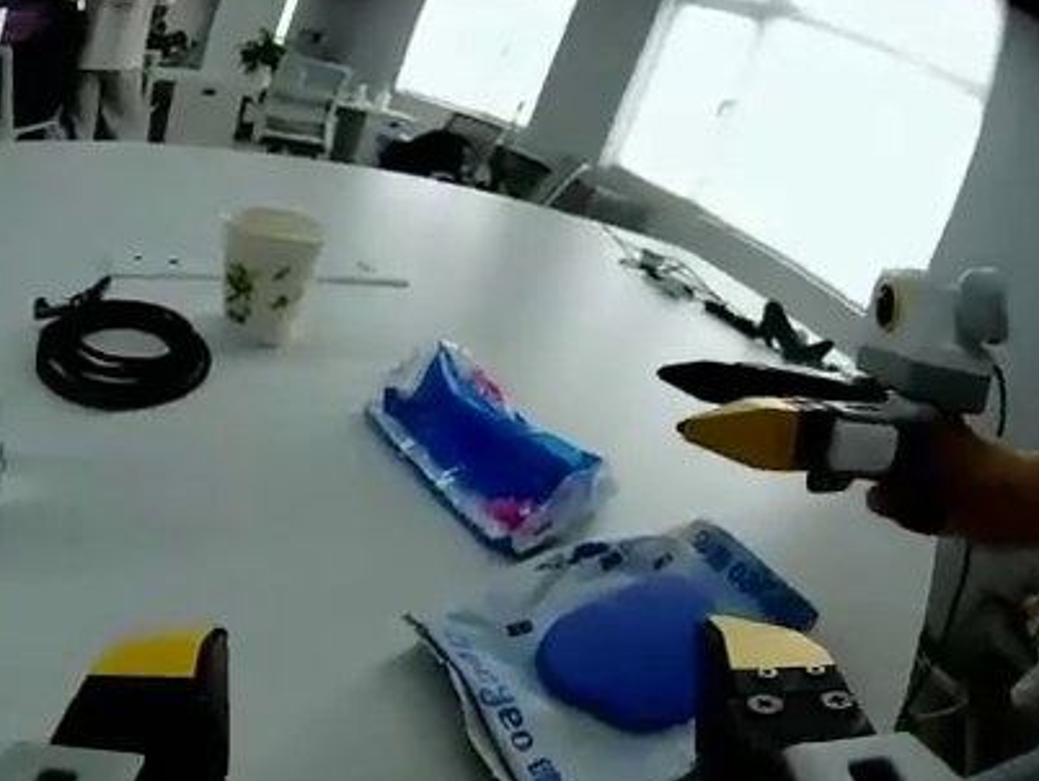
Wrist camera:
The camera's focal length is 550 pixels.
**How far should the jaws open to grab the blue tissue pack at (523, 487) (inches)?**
Maybe 2.5 inches.

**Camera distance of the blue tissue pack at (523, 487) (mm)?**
Roughly 288 millimeters from the viewpoint.

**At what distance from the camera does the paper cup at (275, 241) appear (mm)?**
Looks like 314 millimeters.

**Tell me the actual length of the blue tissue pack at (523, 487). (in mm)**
Best guess, 142 millimeters.

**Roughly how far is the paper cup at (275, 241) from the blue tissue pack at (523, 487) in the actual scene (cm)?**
20.6 centimeters

